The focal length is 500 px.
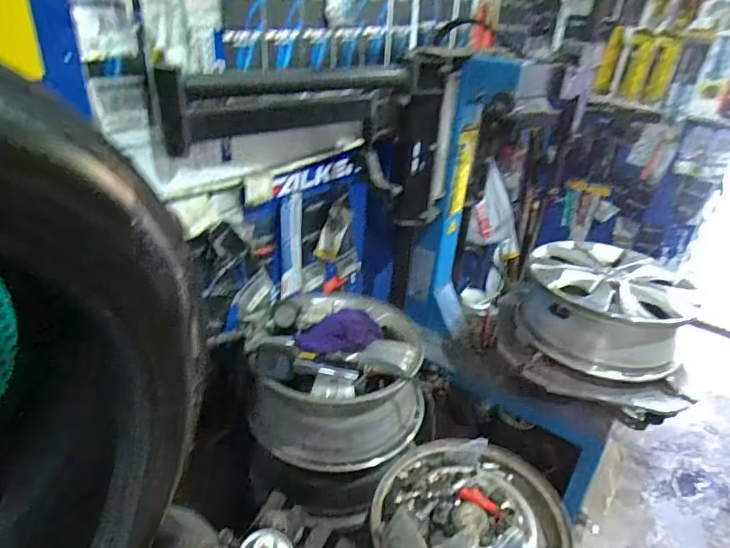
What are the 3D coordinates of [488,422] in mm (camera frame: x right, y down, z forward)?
(448, 536, 1799)

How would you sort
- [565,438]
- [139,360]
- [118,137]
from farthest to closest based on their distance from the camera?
[565,438] > [118,137] > [139,360]

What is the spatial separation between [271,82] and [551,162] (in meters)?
1.714

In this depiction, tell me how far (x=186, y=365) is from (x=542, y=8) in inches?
84.34

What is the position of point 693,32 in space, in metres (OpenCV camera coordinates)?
(1.261, -0.927, 1.906)

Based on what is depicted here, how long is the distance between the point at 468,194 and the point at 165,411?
131.4 cm

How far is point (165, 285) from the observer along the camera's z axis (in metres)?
0.505

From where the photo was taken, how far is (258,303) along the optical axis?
1.279m

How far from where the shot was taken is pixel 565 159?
7.718ft

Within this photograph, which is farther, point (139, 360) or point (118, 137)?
point (118, 137)

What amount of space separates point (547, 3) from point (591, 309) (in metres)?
1.467

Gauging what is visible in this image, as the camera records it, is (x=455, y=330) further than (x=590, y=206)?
No

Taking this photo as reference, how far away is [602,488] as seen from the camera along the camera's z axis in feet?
5.256

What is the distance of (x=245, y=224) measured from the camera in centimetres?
113.9

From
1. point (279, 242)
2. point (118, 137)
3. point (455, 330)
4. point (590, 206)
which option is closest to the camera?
point (118, 137)

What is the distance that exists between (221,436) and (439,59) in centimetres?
109.7

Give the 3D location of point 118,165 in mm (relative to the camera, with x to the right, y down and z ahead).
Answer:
(-217, -95, 437)

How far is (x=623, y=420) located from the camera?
143.2cm

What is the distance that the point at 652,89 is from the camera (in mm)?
2056

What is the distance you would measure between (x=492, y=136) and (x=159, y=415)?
1.494 metres

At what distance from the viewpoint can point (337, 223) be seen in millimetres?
1386

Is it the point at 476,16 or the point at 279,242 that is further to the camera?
the point at 476,16

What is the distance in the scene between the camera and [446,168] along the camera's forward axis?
4.819ft
